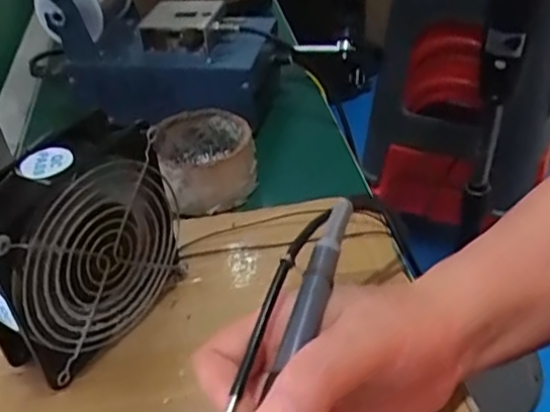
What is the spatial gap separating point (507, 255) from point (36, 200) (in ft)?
0.805

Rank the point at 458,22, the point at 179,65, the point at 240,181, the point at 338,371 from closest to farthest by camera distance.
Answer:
the point at 338,371 < the point at 240,181 < the point at 179,65 < the point at 458,22

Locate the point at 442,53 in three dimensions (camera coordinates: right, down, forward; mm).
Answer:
(326, -299, 1225)

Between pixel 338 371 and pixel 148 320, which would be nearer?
pixel 338 371

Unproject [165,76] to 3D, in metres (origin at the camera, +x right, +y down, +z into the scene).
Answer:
(-0.096, -0.113, 0.535)

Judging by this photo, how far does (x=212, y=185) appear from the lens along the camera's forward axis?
0.462m

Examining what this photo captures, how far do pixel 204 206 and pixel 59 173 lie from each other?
0.162m

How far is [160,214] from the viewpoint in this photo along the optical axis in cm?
37.7

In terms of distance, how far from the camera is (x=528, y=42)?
2.579 ft

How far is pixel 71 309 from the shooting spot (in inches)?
13.30

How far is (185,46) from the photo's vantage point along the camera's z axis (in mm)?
560

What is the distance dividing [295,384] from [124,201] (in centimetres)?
15.7

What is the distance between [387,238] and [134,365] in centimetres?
19.7

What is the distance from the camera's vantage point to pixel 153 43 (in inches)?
21.60

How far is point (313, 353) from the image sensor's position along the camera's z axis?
24.7 cm

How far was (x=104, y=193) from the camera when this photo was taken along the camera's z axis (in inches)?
12.99

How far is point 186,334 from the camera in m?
0.390

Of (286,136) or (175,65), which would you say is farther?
(286,136)

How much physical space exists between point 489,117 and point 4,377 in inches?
28.23

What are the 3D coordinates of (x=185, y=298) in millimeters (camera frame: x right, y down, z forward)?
(-59, 61, 408)

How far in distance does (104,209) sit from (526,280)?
8.98 inches

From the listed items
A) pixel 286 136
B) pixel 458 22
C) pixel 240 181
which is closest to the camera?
pixel 240 181
